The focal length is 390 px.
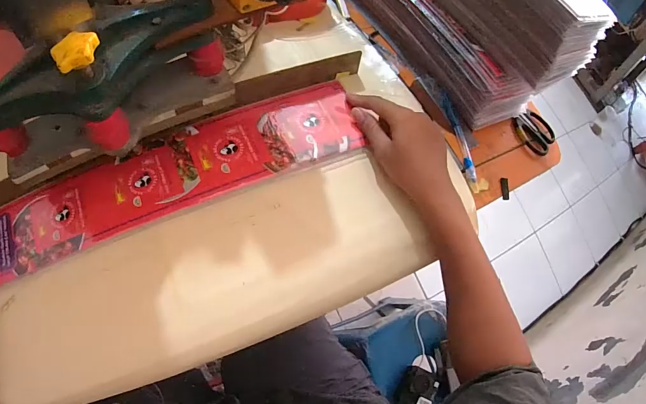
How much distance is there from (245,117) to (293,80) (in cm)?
8.4

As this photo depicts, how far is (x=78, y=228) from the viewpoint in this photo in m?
0.377

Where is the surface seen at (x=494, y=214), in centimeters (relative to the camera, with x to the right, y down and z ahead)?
(70.6, 3.3, 149.5)

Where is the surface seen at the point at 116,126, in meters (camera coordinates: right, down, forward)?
(-0.184, -0.074, 0.319)

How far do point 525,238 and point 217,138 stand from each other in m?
1.452

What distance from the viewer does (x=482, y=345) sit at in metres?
0.395

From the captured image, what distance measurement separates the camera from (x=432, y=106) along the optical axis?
20.76 inches

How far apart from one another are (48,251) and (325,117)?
36.9cm

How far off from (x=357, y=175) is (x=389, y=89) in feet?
0.487

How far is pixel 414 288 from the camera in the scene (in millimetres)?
1251

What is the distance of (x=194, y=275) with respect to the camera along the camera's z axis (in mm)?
387

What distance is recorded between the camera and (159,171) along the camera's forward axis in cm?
41.9

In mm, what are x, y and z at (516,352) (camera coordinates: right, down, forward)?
(232, 160, 388)

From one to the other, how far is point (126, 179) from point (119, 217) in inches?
1.89

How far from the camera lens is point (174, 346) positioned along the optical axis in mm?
358

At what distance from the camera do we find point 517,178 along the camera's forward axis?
1.712ft

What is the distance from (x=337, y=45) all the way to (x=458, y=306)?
382mm

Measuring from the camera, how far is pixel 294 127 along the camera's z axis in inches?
18.43
